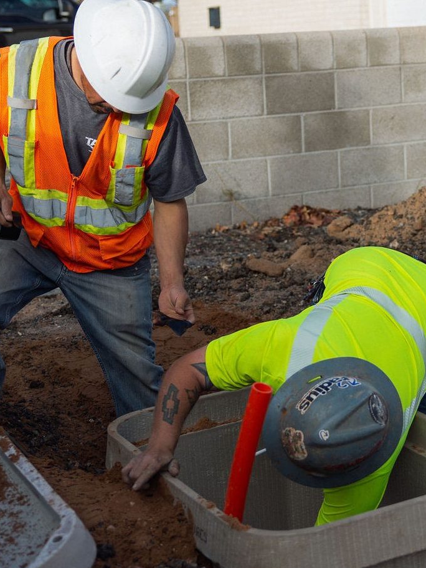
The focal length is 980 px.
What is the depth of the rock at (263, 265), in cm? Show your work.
Endpoints: (243, 262), (285, 270)
True span ≈ 25.9 cm
Apparent span = √((285 − 243)² + (270 − 262)²) = 43 px
Depth = focal length × true span / apparent span = 980 × 25.9 / 43 = 590.3 cm
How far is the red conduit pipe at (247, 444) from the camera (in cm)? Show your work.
Endpoints: (262, 383), (230, 517)
True span ≈ 35.3 cm
Apparent span = √((262 − 230)² + (517 − 383)²) = 138 px
Depth = focal length × true span / apparent span = 980 × 35.3 / 138 = 250.7 cm
